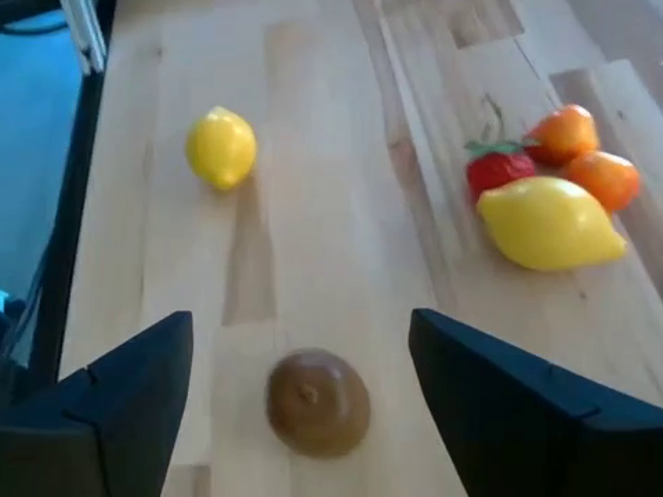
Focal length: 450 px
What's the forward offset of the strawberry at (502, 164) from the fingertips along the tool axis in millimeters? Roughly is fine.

129 mm

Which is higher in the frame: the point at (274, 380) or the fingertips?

The fingertips

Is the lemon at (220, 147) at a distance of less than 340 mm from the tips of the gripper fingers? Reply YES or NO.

YES

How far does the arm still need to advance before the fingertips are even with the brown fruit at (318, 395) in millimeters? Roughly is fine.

60 mm

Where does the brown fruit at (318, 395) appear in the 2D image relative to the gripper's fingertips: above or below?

Below

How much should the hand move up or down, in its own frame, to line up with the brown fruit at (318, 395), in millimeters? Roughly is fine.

Down: 70 mm

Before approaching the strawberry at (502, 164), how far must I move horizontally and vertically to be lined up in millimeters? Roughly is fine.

Right: 108 mm / up: 16 mm

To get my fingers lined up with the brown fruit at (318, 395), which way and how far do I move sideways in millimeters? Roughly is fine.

Right: 11 mm

